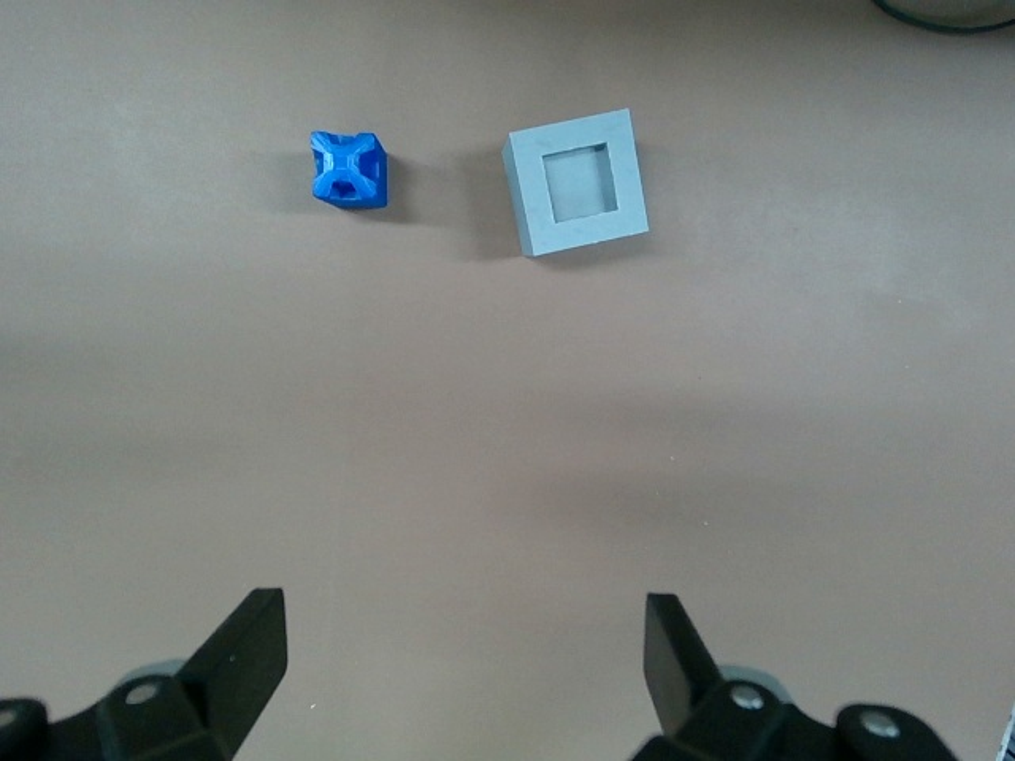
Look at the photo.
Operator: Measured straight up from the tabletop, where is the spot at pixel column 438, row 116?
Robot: approximately 0.0 cm
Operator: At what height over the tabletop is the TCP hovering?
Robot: approximately 40.3 cm
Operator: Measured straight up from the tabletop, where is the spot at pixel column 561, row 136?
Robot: approximately 7.8 cm
